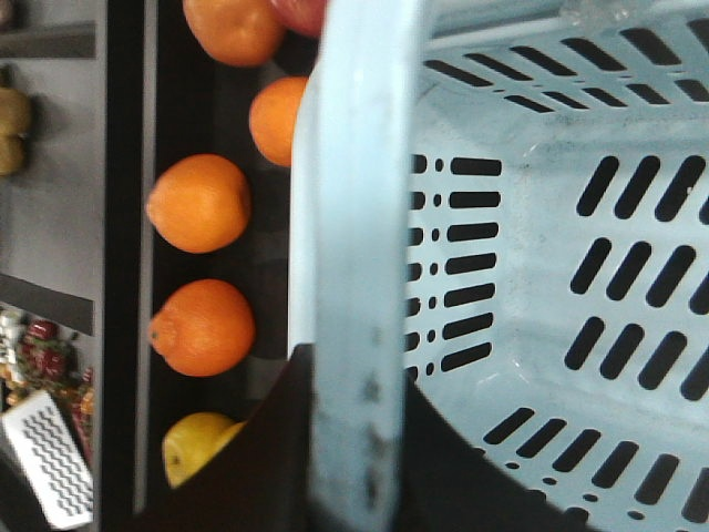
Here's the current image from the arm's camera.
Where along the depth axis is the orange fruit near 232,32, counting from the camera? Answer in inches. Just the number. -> 18.4
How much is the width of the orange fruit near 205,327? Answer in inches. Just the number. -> 3.7
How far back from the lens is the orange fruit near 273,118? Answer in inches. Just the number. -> 17.1
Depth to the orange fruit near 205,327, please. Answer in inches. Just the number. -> 20.0
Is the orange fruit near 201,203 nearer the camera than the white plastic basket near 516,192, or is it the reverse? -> white plastic basket
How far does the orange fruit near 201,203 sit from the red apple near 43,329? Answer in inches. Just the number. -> 22.1
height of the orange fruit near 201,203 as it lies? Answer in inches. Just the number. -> 3.4
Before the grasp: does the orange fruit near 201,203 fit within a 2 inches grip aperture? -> No.
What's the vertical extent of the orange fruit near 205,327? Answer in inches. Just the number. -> 3.3
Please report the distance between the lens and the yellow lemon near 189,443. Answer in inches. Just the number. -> 21.3
